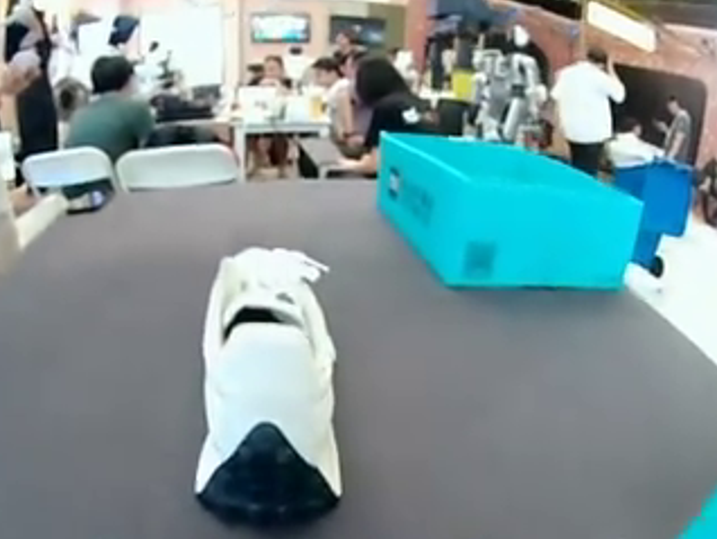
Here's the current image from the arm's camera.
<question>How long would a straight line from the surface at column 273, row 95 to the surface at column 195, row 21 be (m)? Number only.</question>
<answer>4.04</answer>
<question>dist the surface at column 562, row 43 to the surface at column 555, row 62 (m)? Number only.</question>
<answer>0.31</answer>
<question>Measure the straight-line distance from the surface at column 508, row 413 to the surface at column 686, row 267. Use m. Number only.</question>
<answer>4.15</answer>
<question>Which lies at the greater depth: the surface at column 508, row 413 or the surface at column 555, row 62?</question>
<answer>surface at column 555, row 62</answer>
